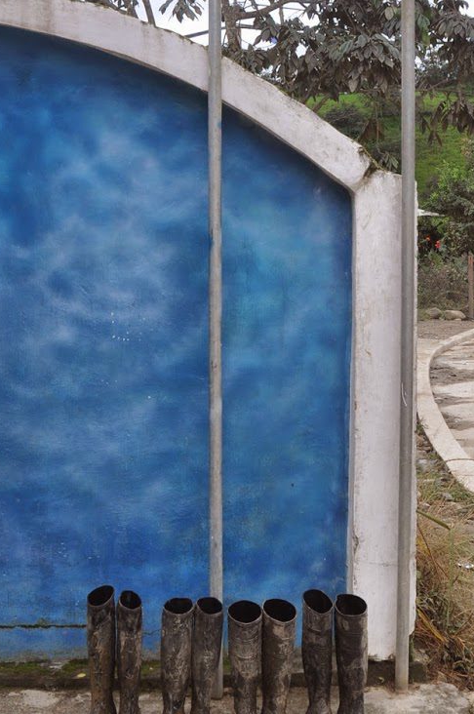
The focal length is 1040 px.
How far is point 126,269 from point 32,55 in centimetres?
92

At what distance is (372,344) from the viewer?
404 centimetres

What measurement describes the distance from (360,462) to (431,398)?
8291 mm

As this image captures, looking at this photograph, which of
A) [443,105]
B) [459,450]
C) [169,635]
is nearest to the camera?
[169,635]

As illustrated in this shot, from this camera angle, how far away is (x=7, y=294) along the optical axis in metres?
4.07

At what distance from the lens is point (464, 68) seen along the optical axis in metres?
11.1

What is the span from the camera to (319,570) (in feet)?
13.9

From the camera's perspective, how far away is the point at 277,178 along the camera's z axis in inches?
159

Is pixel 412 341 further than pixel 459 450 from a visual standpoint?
No

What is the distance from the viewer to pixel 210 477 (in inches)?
158

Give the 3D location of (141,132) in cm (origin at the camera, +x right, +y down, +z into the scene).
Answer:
(-38, -88, 400)

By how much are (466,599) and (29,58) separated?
3.21 metres

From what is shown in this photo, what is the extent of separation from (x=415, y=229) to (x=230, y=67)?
37.4 inches

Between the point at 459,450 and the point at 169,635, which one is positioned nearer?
the point at 169,635

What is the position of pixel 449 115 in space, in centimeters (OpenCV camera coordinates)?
(248, -282, 1183)

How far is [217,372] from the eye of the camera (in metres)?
3.94

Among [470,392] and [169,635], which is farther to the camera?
[470,392]

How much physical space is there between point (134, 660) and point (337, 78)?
7808mm

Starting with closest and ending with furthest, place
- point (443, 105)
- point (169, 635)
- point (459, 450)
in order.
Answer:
point (169, 635) < point (459, 450) < point (443, 105)

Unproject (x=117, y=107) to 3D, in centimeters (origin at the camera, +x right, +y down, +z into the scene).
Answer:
(-47, -98, 399)

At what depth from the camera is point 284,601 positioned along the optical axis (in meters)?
3.79

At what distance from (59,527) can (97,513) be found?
16 centimetres

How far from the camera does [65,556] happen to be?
419cm
